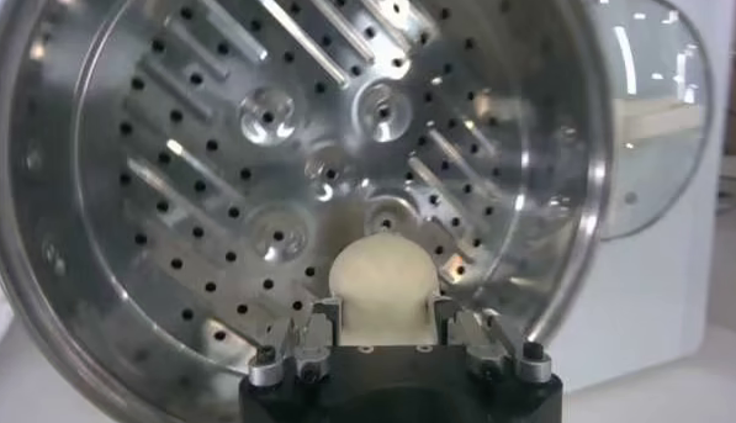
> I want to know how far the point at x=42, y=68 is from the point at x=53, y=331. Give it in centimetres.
13.2 cm
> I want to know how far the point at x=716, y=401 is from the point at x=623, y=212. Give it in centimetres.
29.2 cm
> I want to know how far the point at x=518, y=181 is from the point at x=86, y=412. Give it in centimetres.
43.8 cm
